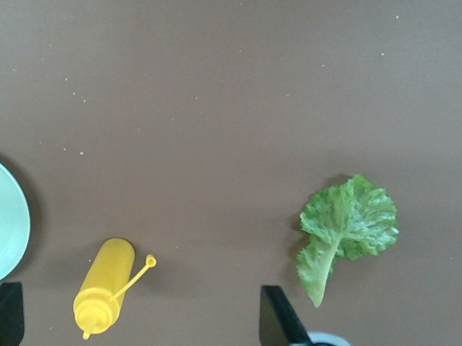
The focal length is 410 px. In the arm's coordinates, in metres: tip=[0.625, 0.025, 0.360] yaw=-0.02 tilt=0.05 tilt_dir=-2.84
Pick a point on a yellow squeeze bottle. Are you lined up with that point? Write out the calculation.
Yellow squeeze bottle: pixel (98, 302)
Where the gripper would land: (175, 156)
Error right in the picture: about -0.074 m
Error up in the picture: about -0.124 m
Picture right, in the arm's axes = (cos(yaw), sin(yaw)) = (cos(-0.02), sin(-0.02)) = (1.000, -0.020)
Picture up, in the arm's axes = (-sin(yaw), cos(yaw)) = (0.020, 1.000)
Move = error right * picture right + error up * picture up = -0.074 * (1.000, -0.020) + (-0.124) * (0.020, 1.000) = (-0.076, -0.123) m
Target = tip + move = (0.625, 0.025) + (-0.076, -0.123) = (0.549, -0.098) m
Distance to move = sqrt((-0.076)^2 + (-0.123)^2) = 0.145 m
Lined up (within 0.02 m)? 0.145 >= 0.02, so no
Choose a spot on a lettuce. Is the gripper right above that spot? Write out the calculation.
Lettuce: pixel (349, 218)
Where the gripper would land: (175, 156)
Error right in the picture: about 0.220 m
Error up in the picture: about -0.081 m
Picture right, in the arm's axes = (cos(yaw), sin(yaw)) = (cos(-0.02), sin(-0.02)) = (1.000, -0.020)
Picture up, in the arm's axes = (-sin(yaw), cos(yaw)) = (0.020, 1.000)
Move = error right * picture right + error up * picture up = 0.220 * (1.000, -0.020) + (-0.081) * (0.020, 1.000) = (0.218, -0.085) m
Target = tip + move = (0.625, 0.025) + (0.218, -0.085) = (0.843, -0.060) m
Distance to move = sqrt(0.218^2 + (-0.085)^2) = 0.234 m
Lined up (within 0.02 m)? 0.234 >= 0.02, so no
